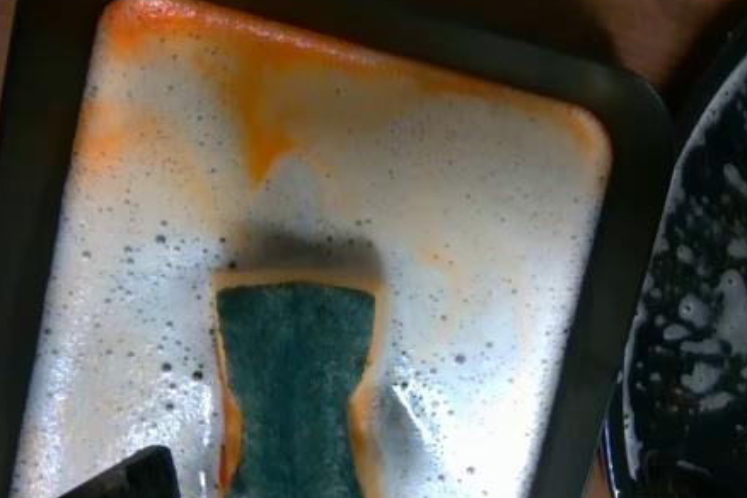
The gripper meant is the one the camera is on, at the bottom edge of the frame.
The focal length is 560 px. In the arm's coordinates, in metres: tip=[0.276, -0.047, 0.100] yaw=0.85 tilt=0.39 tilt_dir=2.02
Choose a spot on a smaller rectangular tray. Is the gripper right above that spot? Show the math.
Smaller rectangular tray: pixel (2, 316)
Where the gripper would land: (363, 366)
Gap right in the picture ~ -0.113 m
Gap up in the picture ~ 0.013 m
Picture right, in the arm's axes = (cos(yaw), sin(yaw)) = (cos(0.85), sin(0.85)) = (0.660, 0.751)
Picture up, in the arm's axes = (-sin(yaw), cos(yaw)) = (-0.751, 0.660)
Move = gap right * picture right + gap up * picture up = -0.113 * (0.660, 0.751) + 0.013 * (-0.751, 0.660) = (-0.084, -0.076) m
New position = tip + move = (0.276, -0.047) + (-0.084, -0.076) = (0.192, -0.123) m
Distance to move = sqrt((-0.084)**2 + (-0.076)**2) = 0.113 m
Lined up (within 0.02 m)? 0.113 >= 0.02, so no
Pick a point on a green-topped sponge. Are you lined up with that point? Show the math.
Green-topped sponge: pixel (295, 413)
Where the gripper would land: (363, 366)
Gap right in the picture ~ -0.021 m
Gap up in the picture ~ -0.014 m
Picture right, in the arm's axes = (cos(yaw), sin(yaw)) = (cos(0.85), sin(0.85)) = (0.660, 0.751)
Picture up, in the arm's axes = (-sin(yaw), cos(yaw)) = (-0.751, 0.660)
Move = gap right * picture right + gap up * picture up = -0.021 * (0.660, 0.751) + (-0.014) * (-0.751, 0.660) = (-0.003, -0.025) m
New position = tip + move = (0.276, -0.047) + (-0.003, -0.025) = (0.273, -0.072) m
Distance to move = sqrt((-0.003)**2 + (-0.025)**2) = 0.025 m
Lined up (within 0.02 m)? 0.025 >= 0.02, so no
